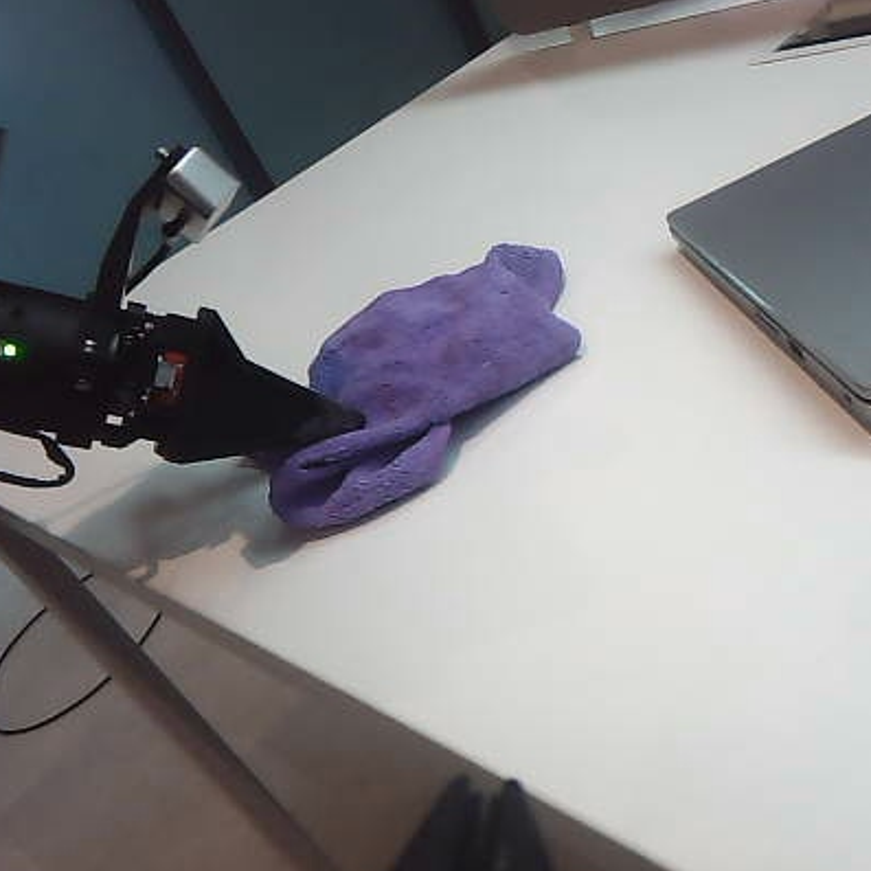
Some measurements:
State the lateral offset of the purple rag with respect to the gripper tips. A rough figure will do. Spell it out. left sixty-three millimetres
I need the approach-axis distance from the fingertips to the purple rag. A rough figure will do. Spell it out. three hundred sixty millimetres
